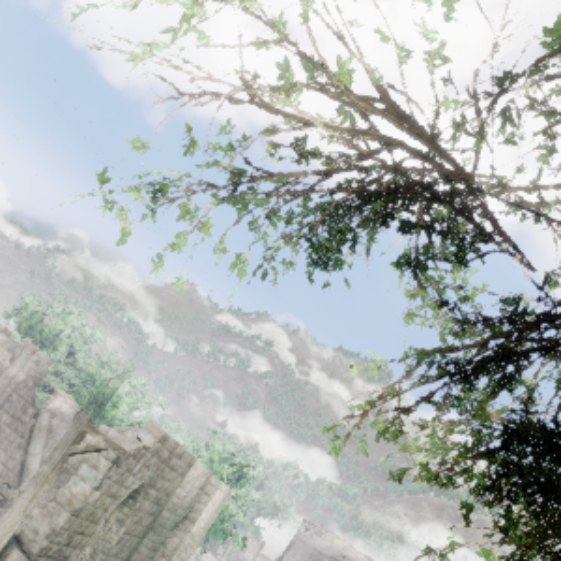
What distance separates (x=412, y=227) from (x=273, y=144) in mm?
671

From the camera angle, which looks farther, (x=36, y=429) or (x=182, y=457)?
(x=36, y=429)

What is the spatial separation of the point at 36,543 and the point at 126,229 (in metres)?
17.6

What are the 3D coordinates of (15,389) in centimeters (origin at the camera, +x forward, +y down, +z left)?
(2738, 540, 1300)

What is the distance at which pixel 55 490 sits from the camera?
25.6 m

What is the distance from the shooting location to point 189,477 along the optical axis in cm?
2437

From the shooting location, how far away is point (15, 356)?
2800 cm

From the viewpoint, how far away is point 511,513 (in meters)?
3.75

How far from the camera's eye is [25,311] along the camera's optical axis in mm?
42906

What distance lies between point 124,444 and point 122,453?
24.1ft

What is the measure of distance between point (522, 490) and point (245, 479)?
32.9m

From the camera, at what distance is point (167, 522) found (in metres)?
23.8

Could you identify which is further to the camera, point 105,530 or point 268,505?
point 268,505

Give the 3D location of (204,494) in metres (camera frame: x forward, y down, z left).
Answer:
(27.51, 10.06, 3.71)

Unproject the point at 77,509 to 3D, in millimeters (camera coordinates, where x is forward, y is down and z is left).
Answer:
(17282, 7008, 6233)

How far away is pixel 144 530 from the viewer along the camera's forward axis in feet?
75.5

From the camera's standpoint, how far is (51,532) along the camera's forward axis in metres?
16.8

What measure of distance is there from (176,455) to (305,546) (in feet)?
200

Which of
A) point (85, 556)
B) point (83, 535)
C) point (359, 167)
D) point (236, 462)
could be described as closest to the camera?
point (359, 167)

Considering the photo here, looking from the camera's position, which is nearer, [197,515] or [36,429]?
[36,429]

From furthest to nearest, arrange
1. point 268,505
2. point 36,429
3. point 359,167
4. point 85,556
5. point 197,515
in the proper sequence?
point 268,505, point 197,515, point 36,429, point 85,556, point 359,167

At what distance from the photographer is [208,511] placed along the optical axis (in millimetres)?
28434

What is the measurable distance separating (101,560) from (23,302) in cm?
2682
